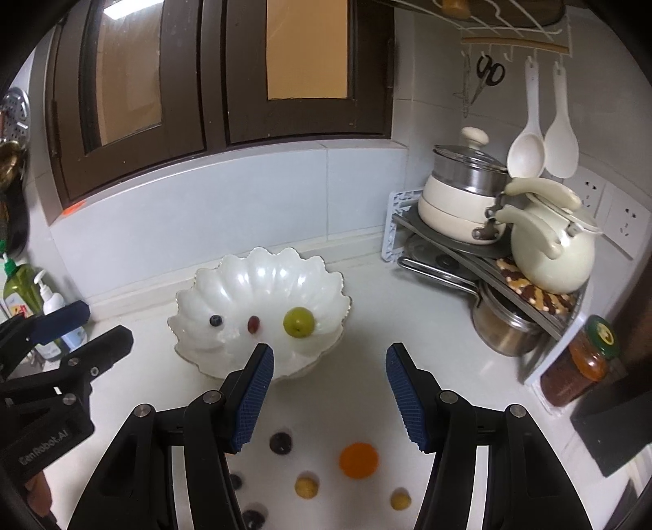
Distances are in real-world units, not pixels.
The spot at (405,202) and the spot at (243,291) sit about 35.9cm from each other.
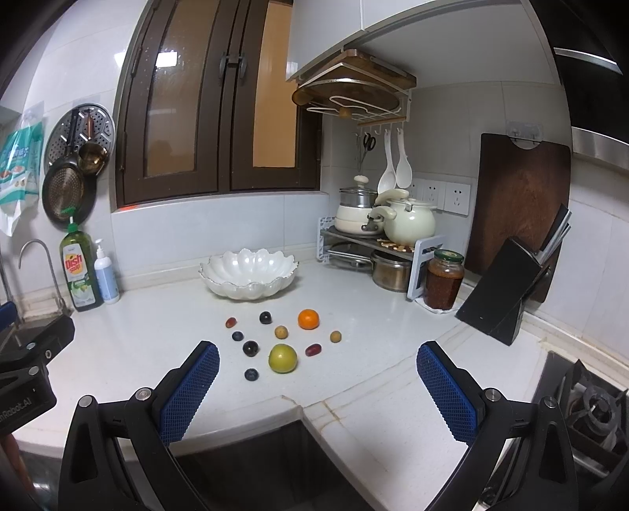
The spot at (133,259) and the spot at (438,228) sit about 96.5cm from each other.
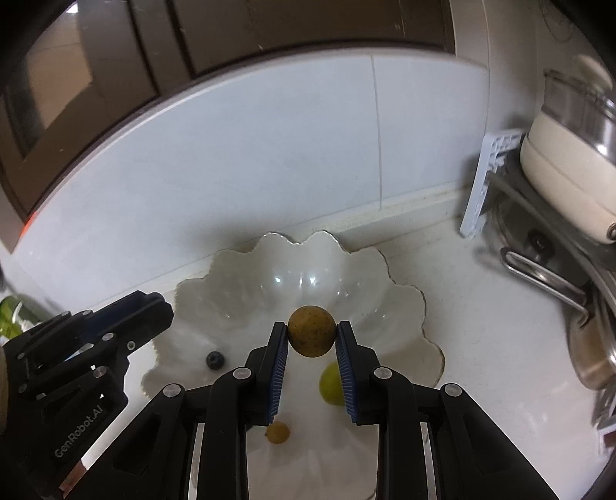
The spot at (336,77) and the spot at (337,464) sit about 34.7cm from each other.
